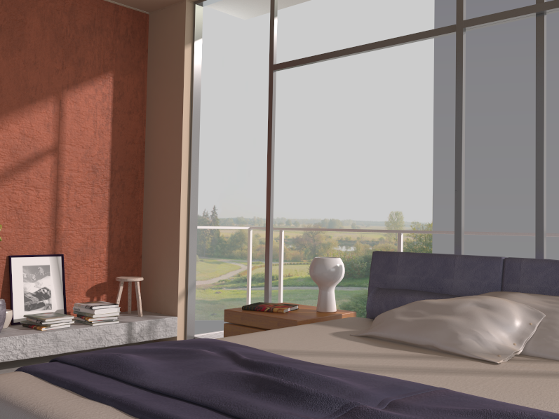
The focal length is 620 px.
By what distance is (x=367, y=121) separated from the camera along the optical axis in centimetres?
2328

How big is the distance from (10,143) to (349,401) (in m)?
4.32

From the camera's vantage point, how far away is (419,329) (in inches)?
109

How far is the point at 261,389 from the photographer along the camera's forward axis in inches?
73.2

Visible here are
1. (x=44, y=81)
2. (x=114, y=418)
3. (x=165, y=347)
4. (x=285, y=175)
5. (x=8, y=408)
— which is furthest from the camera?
(x=285, y=175)

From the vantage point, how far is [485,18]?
3773 mm

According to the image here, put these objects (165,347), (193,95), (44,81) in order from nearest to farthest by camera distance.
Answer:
(165,347), (44,81), (193,95)

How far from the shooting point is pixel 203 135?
22.6m

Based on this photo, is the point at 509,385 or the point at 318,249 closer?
the point at 509,385

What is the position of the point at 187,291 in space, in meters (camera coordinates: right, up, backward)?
(-0.83, -0.74, -5.68)

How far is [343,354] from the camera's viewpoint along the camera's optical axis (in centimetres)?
259

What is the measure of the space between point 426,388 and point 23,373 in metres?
1.39

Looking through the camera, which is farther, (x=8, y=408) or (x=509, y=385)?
(x=509, y=385)

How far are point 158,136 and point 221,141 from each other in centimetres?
1684

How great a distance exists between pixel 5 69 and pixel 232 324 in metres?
2.91

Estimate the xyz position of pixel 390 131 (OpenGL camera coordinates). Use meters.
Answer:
(4.20, 2.96, -23.38)

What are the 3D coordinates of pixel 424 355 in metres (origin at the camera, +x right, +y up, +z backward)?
(0.61, -0.61, -2.59)

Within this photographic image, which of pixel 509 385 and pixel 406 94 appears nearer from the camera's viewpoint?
pixel 509 385

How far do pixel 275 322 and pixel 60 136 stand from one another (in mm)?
2894

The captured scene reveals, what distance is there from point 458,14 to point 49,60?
3.43m

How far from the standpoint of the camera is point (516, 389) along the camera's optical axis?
2.05 metres

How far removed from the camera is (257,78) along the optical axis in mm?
22829

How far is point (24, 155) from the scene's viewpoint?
206 inches
